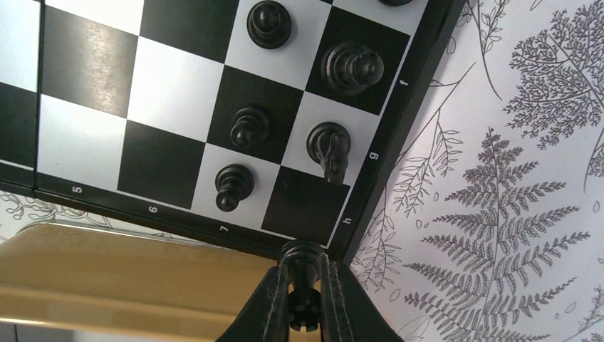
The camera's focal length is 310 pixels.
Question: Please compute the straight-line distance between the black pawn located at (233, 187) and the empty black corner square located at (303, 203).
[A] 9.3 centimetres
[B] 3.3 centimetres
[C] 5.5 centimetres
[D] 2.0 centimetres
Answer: [B] 3.3 centimetres

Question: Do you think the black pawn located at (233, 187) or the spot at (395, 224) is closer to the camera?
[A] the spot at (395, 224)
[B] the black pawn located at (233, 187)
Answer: [B] the black pawn located at (233, 187)

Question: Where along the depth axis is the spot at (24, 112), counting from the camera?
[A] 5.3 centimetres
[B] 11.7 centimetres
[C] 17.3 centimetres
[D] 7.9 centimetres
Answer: [B] 11.7 centimetres

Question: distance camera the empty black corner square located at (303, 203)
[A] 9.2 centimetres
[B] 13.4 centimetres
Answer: [B] 13.4 centimetres

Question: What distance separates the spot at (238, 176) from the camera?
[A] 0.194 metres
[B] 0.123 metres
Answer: [B] 0.123 metres

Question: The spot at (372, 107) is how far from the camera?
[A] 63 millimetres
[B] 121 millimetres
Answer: [B] 121 millimetres

